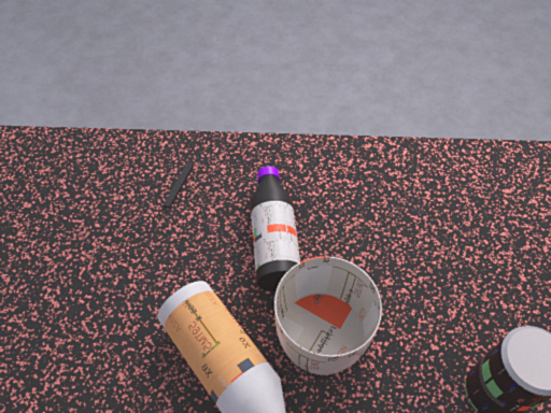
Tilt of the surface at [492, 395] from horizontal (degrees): 90 deg
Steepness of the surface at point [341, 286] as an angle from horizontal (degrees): 84 deg
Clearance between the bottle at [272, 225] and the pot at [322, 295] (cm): 0.7 cm
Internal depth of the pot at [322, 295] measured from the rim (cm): 8.5 cm
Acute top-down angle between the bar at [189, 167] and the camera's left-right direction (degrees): 71 deg
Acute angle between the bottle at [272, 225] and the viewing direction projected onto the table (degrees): 5 deg
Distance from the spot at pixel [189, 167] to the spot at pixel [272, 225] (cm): 18.7 cm
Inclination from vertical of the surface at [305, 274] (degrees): 2 deg
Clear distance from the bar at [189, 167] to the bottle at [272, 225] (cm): 10.4 cm
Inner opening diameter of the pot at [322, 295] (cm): 11.2 cm
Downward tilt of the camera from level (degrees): 56 deg
